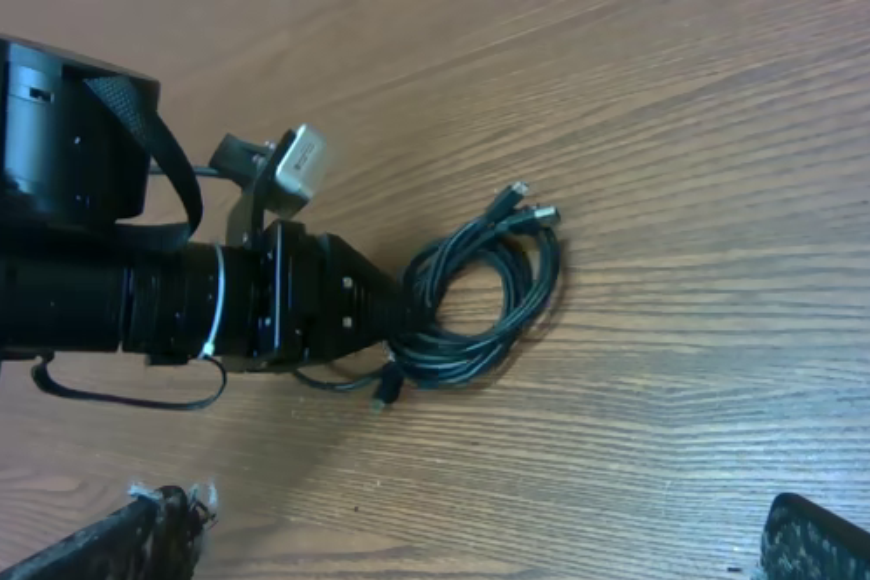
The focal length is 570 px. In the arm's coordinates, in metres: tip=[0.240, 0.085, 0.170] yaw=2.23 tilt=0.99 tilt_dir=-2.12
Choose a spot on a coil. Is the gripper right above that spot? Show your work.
Coil: pixel (386, 388)
Going straight down, the gripper lands at: (689, 568)
Offset right in the image ≈ -0.167 m
Offset up in the image ≈ 0.104 m
Image right, in the arm's axes = (cos(yaw), sin(yaw)) = (cos(2.23), sin(2.23)) = (-0.612, 0.790)
Image up, in the arm's axes = (-sin(yaw), cos(yaw)) = (-0.790, -0.612)
Move = offset right * image right + offset up * image up = -0.167 * (-0.612, 0.790) + 0.104 * (-0.790, -0.612) = (0.020, -0.196) m
Goal = tip + move = (0.240, 0.085) + (0.020, -0.196) = (0.260, -0.111) m
Distance to move = sqrt(0.020^2 + (-0.196)^2) = 0.197 m
Lined up (within 0.02 m)? 0.197 >= 0.02, so no
